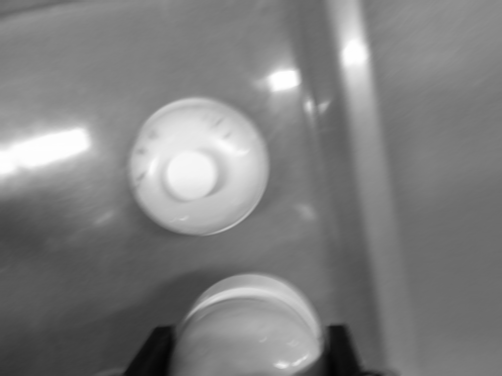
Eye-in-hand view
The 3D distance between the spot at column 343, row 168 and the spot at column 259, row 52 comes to 70 mm.
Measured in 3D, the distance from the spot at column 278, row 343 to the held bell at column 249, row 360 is 11 mm.
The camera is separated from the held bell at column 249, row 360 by 122 mm.
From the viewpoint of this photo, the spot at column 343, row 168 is 183 mm away.
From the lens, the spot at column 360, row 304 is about 199 mm away.
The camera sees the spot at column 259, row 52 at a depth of 194 mm.
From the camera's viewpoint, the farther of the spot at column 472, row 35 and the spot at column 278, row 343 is the spot at column 472, row 35.
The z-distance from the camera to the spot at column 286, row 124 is 199 mm.
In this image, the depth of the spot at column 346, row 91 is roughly 169 mm.
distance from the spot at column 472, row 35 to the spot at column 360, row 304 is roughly 151 mm
